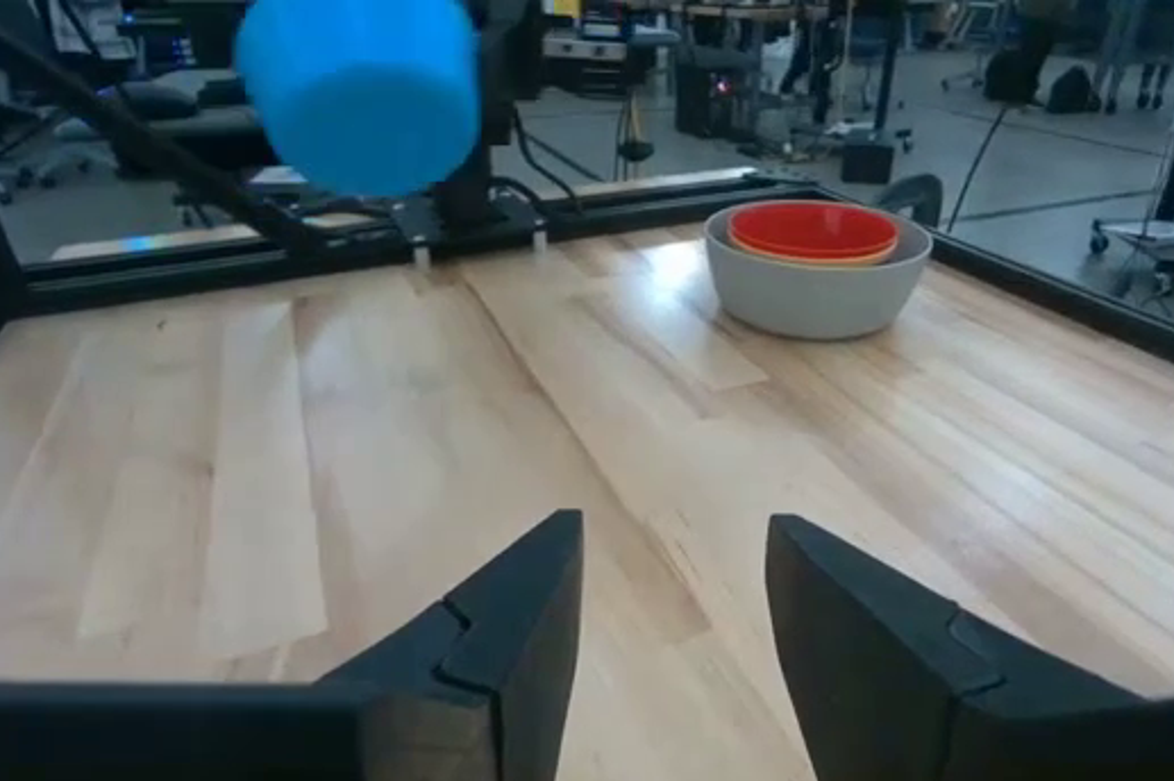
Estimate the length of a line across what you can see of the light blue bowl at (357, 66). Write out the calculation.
Actual size ≈ 10.2 cm
Edges: (250, 97), (478, 97)
Size in the image = 478 - 250 = 228 px
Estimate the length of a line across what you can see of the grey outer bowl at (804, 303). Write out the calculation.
Actual size ≈ 13.9 cm
Edges: (712, 270), (918, 279)
Size in the image = sqrt((918 - 712)^2 + (279 - 270)^2) = 206 px
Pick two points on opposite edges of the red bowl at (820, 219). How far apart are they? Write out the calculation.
Actual size ≈ 12.0 cm
Edges: (730, 230), (895, 230)
Size in the image = 895 - 730 = 165 px
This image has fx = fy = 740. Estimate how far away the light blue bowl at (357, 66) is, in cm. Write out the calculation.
Distance from the camera = focal length * actual size / size in the image = 740 * 10.2 / 228 = 33.1 cm
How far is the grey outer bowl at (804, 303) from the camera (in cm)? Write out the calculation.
Distance from the camera = focal length * actual size / size in the image = 740 * 13.9 / 206 = 49.9 cm
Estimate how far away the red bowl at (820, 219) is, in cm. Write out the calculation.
Distance from the camera = focal length * actual size / size in the image = 740 * 12.0 / 165 = 53.8 cm
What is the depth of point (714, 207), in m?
0.747
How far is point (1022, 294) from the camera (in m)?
0.573
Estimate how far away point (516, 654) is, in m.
0.064
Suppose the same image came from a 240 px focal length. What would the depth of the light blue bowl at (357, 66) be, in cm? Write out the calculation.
Distance from the camera = focal length * actual size / size in the image = 240 * 10.2 / 228 = 10.7 cm
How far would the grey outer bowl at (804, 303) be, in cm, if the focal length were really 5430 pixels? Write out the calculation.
Distance from the camera = focal length * actual size / size in the image = 5430 * 13.9 / 206 = 366.4 cm
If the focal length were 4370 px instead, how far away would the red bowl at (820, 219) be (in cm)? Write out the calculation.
Distance from the camera = focal length * actual size / size in the image = 4370 * 12.0 / 165 = 317.8 cm
